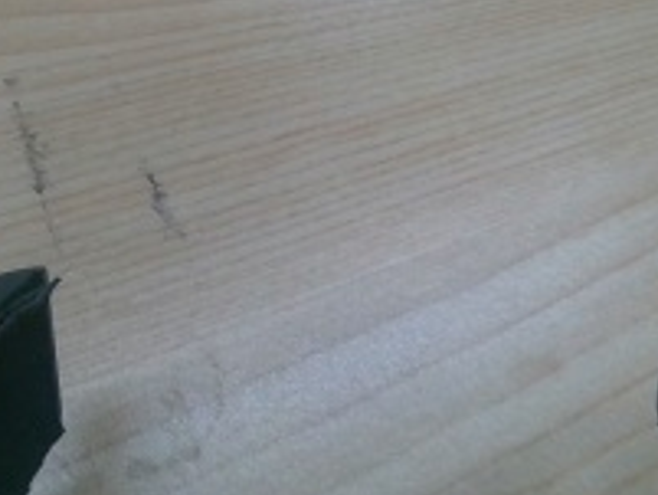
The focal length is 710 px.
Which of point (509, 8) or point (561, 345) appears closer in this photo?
point (561, 345)

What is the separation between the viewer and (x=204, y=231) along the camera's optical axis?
137 mm

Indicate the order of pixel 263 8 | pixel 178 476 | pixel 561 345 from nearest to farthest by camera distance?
1. pixel 178 476
2. pixel 561 345
3. pixel 263 8

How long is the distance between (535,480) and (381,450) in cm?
2.7

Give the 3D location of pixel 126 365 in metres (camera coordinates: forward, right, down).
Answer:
(0.123, -0.036, 0.021)

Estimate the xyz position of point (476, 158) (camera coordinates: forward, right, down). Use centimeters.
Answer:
(15.3, 3.1, -1.9)

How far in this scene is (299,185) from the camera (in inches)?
5.68

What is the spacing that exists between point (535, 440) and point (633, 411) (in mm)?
20

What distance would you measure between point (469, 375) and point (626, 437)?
0.099 feet

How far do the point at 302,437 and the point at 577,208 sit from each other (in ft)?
0.25

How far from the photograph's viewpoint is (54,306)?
0.414 ft

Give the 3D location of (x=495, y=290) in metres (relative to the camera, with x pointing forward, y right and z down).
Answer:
(0.140, 0.032, 0.008)

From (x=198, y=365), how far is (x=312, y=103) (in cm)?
6.3

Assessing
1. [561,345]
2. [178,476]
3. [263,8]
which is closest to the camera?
[178,476]

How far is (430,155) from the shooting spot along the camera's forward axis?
0.499 ft

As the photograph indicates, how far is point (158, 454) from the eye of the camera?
11.7 centimetres

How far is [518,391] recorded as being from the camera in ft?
0.43

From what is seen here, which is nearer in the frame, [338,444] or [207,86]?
[338,444]

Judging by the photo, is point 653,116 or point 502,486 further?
point 653,116

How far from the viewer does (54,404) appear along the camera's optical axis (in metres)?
0.09

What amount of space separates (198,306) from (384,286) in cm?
3.6

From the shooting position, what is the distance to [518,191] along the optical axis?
0.496ft

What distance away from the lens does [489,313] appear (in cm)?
13.8
